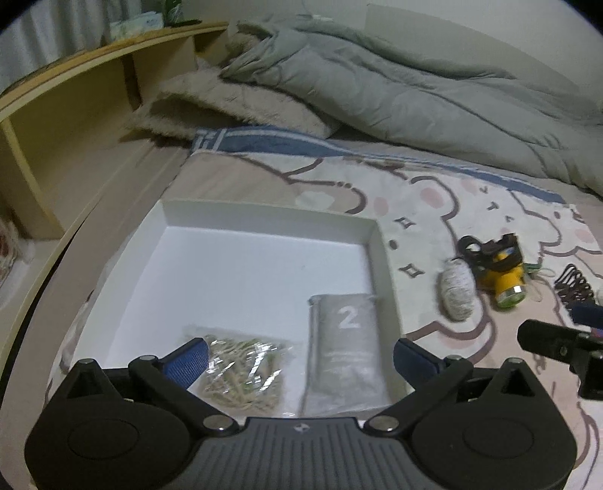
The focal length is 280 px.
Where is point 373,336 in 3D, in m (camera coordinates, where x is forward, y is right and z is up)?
(0.290, 0.077, -0.065)

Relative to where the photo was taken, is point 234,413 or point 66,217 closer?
point 234,413

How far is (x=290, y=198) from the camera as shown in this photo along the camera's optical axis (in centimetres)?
46.8

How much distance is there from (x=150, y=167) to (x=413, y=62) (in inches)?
34.18

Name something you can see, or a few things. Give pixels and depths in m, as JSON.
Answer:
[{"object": "grey pouch", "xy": [345, 351], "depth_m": 0.276}, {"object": "shallow white box", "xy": [271, 215], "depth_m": 0.382}]

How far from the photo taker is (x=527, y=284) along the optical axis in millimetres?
354

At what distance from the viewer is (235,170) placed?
0.50 metres

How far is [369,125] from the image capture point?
0.61 metres

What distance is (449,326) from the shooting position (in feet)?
1.04

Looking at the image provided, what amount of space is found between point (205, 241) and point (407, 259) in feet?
0.97

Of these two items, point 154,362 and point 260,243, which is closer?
point 154,362

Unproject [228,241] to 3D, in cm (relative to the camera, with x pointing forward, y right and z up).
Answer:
(39.1, -10.4, 5.0)

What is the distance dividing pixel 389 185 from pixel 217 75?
0.47 m

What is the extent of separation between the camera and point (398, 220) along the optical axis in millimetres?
442

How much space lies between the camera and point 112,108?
653 mm

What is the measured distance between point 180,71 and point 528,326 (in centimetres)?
107.6

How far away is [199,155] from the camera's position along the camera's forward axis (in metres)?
0.51

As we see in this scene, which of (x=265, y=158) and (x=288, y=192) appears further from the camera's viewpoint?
(x=265, y=158)
